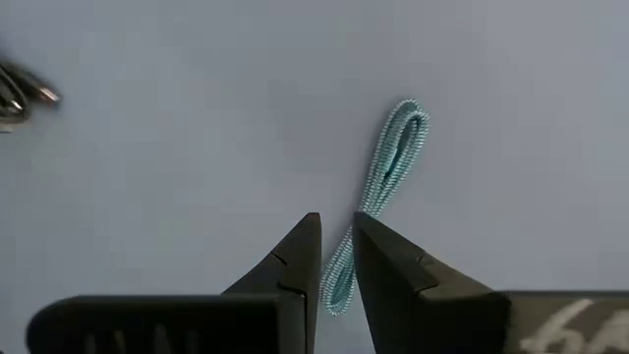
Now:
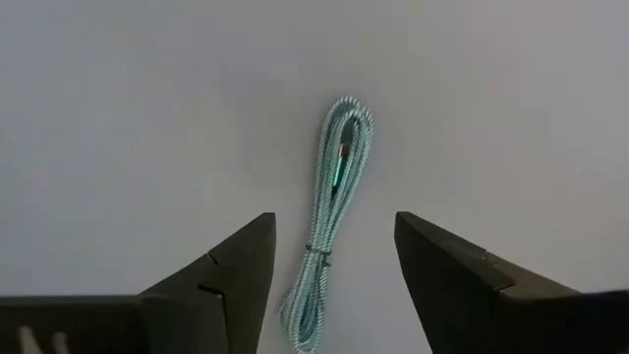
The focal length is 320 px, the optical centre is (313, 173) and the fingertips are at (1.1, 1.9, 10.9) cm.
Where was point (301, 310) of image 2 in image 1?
[335, 278]
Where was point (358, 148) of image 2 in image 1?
[414, 142]
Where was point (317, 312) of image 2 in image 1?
[352, 279]
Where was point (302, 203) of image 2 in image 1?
[355, 183]
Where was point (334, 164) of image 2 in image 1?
[390, 154]
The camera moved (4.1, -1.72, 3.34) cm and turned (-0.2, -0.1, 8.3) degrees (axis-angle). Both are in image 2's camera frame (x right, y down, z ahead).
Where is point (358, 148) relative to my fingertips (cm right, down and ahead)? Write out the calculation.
Match in image 1: (414, 142)
Lens distortion: small
Without the rotation = (414, 142) rotated by (0.2, 0.1, -8.3) degrees = (409, 127)
Shift in x = 409 - 358 = 51 px
Pixels from centre = 409 - 313 = 96 px
Depth = (focal length * move right - pixels from centre * move ahead) / shift = (320 * 4.1 - 96 * 3.34) / 51 = (1312 - 320.64) / 51 = 991.36 / 51 = 19.4 cm
Right of the camera = (x - centre x) * depth / focal length = (358 - 313) * 19.4 / 320 = 2.7 cm
Down from the camera = (y - centre y) * depth / focal length = (148 - 173) * 19.4 / 320 = -1.5 cm
Offset = (right, down, depth) - fingertips = (2.7, -1.5, 19.4) - (1.1, 1.9, 10.9) = (1.6, -3.4, 8.5) cm
Between the fingers? no
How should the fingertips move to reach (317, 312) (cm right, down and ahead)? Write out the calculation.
Match in image 1: (352, 279)
Lens distortion: small
Without the rotation = (352, 279) rotated by (0.2, 0.1, -8.3) degrees = (367, 271)
Shift in x = 367 - 317 = 50 px
Pixels from centre = 367 - 313 = 54 px
Depth = (focal length * move right - pixels from centre * move ahead) / shift = (320 * 4.1 - 54 * 3.34) / 50 = (1312 - 180.36) / 50 = 1131.64 / 50 = 22.6 cm
Right of the camera = (x - centre x) * depth / focal length = (317 - 313) * 22.6 / 320 = 0.3 cm
Down from the camera = (y - centre y) * depth / focal length = (312 - 173) * 22.6 / 320 = 9.8 cm
Offset = (right, down, depth) - fingertips = (0.3, 9.8, 22.6) - (1.1, 1.9, 10.9) = (-0.8, 7.9, 11.7) cm
Between the fingers? no
